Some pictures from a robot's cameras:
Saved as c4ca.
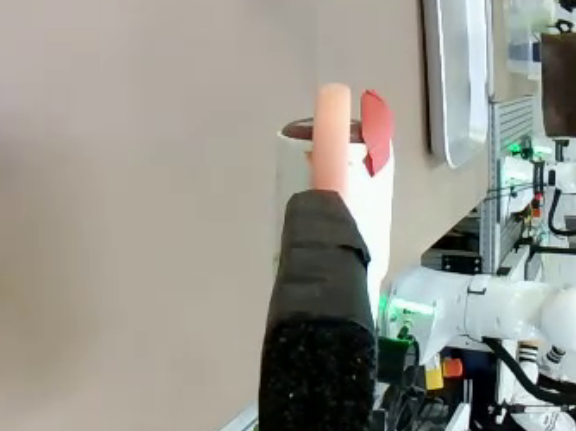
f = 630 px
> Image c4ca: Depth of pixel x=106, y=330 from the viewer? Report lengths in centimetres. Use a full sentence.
The camera sees pixel x=106, y=330 at a depth of 34.3 centimetres.
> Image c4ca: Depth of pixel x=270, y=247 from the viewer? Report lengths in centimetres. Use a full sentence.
Along the camera's viewing axis, pixel x=270, y=247 is 49.8 centimetres out.
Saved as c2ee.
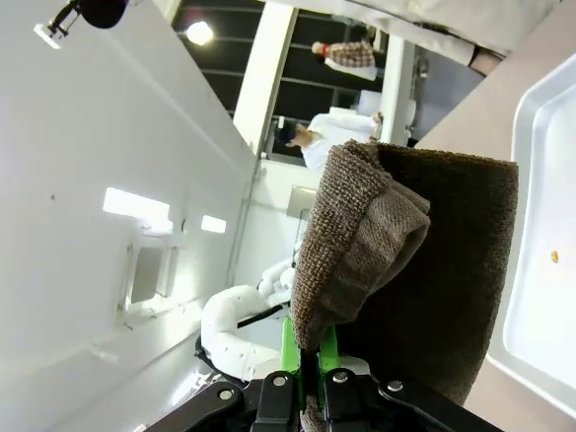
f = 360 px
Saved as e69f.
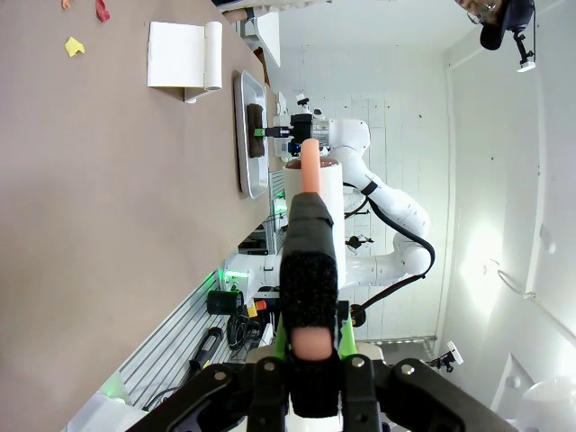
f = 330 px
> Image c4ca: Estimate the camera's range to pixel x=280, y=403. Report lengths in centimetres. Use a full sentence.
Seen from the camera, pixel x=280, y=403 lies at a depth of 9.5 centimetres.
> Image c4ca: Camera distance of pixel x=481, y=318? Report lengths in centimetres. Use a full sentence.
The distance from the camera to pixel x=481, y=318 is 107.1 centimetres.
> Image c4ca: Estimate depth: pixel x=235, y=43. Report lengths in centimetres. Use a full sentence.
The image puts pixel x=235, y=43 at a depth of 43.9 centimetres.
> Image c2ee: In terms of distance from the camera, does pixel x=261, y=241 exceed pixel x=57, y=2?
yes
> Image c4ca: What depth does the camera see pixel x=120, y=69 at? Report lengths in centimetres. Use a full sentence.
The z-distance from the camera to pixel x=120, y=69 is 34.2 centimetres.
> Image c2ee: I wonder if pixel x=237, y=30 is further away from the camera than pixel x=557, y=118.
yes
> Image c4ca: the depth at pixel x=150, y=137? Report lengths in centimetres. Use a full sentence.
Pixel x=150, y=137 lies at roughly 36.9 centimetres from the camera.
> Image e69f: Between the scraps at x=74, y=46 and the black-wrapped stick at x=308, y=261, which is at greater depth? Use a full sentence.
Comparing the black-wrapped stick at x=308, y=261 and the scraps at x=74, y=46, the more distant object is the scraps.
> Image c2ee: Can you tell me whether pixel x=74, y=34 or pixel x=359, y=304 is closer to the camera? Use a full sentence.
Checking pixel x=74, y=34 against pixel x=359, y=304, the one with less depth is pixel x=359, y=304.
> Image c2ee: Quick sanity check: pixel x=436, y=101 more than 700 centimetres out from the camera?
no
